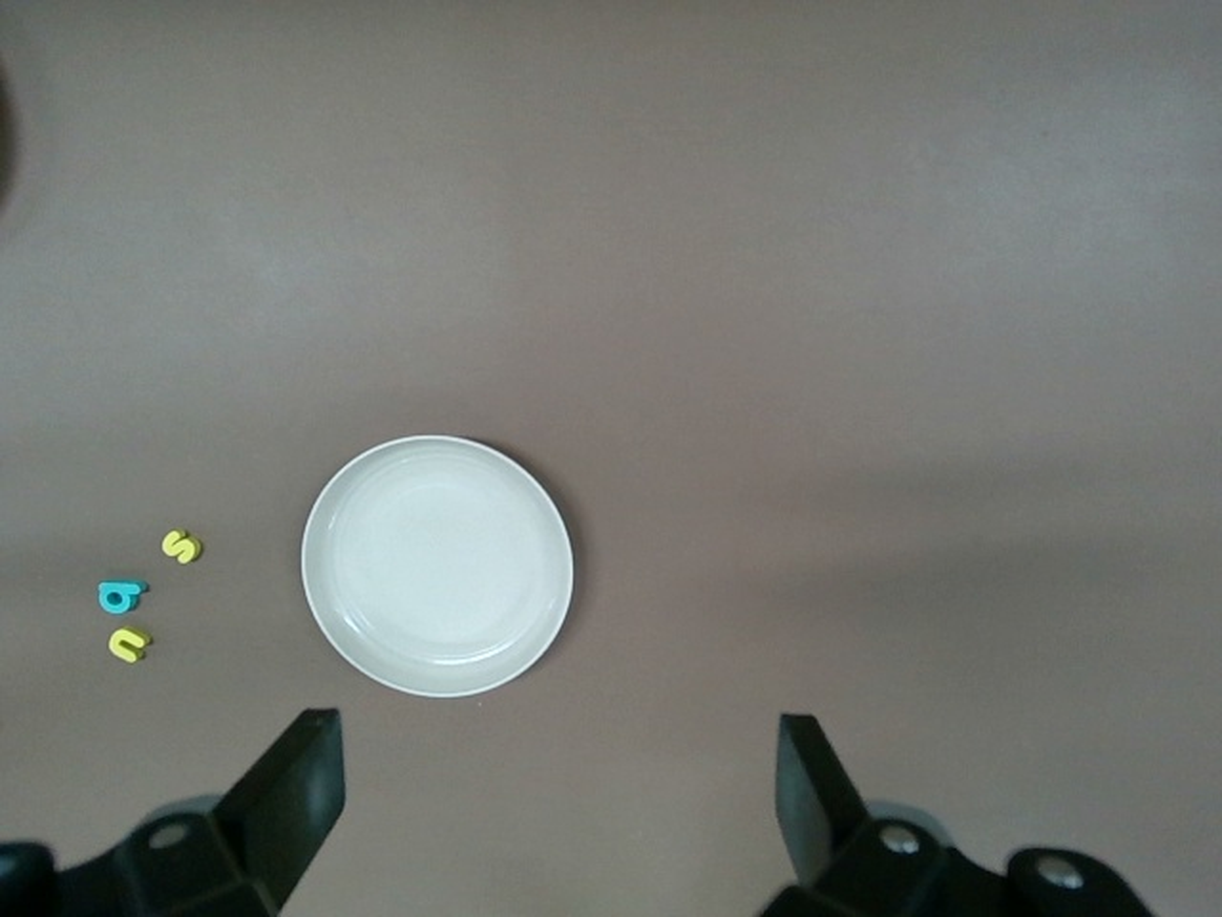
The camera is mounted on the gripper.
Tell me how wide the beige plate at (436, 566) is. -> It measures about 7.9 inches.
